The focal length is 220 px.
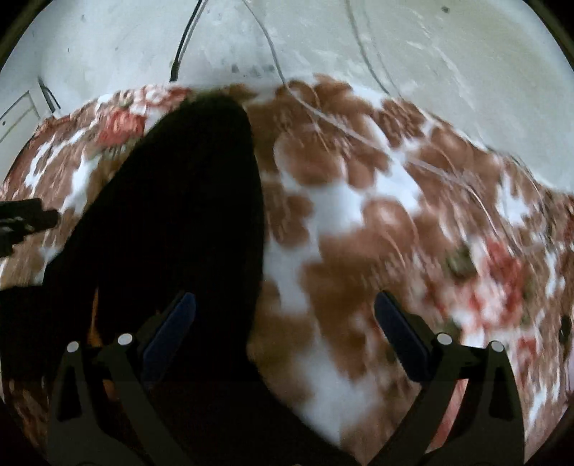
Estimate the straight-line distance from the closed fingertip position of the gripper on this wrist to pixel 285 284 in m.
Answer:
0.07

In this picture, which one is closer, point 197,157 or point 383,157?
point 197,157

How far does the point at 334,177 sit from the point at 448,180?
0.547 feet

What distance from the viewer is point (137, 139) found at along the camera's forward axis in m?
0.27

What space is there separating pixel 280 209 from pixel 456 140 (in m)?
0.27

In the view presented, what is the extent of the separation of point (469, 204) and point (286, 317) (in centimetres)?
27.7

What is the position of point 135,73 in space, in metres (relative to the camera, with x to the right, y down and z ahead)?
(-0.337, -0.354, 0.305)

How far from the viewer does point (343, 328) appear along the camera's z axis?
17.5cm

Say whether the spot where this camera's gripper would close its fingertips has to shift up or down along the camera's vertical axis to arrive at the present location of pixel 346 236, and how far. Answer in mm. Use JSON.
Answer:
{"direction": "up", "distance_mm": 32}

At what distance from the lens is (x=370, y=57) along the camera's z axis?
0.23m

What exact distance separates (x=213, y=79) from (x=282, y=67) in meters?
0.13

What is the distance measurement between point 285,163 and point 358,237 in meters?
0.12

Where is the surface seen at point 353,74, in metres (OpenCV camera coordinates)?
(0.103, -0.243, 0.264)

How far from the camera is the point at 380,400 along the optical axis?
0.458ft

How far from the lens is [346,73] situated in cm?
26.7

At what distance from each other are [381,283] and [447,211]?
0.425ft

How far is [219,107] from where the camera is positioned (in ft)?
0.72

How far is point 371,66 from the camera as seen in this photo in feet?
0.80

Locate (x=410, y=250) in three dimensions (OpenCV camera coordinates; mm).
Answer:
(130, 19, 205)

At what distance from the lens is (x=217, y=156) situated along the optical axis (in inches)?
8.27

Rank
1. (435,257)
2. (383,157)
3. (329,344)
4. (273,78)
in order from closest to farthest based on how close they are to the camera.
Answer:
(329,344) < (435,257) < (383,157) < (273,78)

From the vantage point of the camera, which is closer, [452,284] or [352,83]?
[452,284]

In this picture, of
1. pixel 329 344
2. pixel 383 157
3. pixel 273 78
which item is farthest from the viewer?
pixel 273 78

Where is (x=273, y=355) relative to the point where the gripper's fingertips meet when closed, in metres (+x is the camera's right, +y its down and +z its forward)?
(-0.012, 0.066, 0.034)

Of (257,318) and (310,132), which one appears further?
(310,132)

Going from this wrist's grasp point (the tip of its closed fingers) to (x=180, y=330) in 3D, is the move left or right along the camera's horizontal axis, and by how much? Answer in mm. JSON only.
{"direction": "left", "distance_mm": 53}

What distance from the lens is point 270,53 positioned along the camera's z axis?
0.27 m
